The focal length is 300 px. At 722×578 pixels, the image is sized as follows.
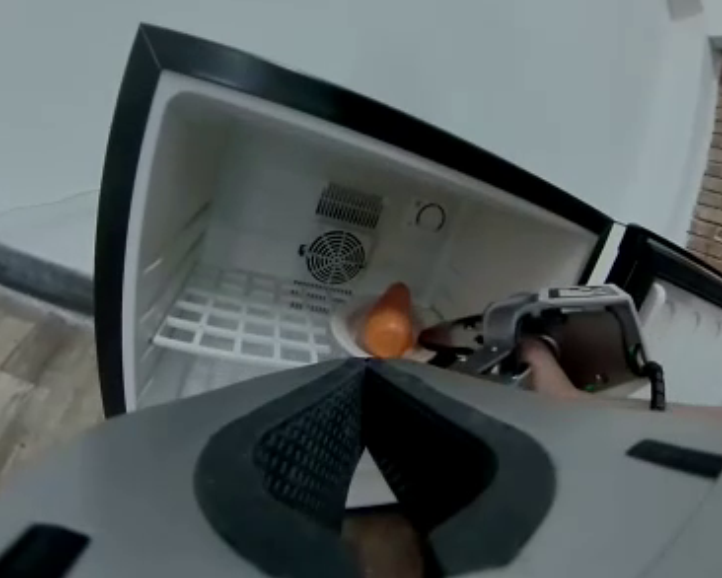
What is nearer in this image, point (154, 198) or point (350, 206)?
point (154, 198)

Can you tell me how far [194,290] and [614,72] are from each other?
3.649 feet

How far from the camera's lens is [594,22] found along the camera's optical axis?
45.4 cm

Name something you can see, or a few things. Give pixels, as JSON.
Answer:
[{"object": "white wire shelf", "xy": [239, 314]}, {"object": "plate", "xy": [354, 340]}]

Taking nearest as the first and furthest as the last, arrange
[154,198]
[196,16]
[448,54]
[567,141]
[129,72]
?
[129,72]
[154,198]
[196,16]
[448,54]
[567,141]

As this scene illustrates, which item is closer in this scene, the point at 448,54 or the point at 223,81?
the point at 223,81

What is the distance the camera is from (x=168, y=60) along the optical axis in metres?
0.106

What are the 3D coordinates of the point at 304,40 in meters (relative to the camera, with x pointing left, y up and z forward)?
(0.094, 0.392, 0.365)

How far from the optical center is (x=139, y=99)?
0.375ft

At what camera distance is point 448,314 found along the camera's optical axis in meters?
0.435

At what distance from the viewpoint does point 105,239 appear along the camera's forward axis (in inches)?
5.86

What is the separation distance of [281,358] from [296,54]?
44.7 cm

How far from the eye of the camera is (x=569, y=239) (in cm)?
26.2

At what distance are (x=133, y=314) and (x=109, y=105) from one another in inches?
16.57

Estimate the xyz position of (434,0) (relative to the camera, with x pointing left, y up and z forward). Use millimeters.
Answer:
(-140, 516, 372)

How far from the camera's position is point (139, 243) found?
158mm

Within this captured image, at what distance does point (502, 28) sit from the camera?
0.423 m

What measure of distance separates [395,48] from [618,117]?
0.751m
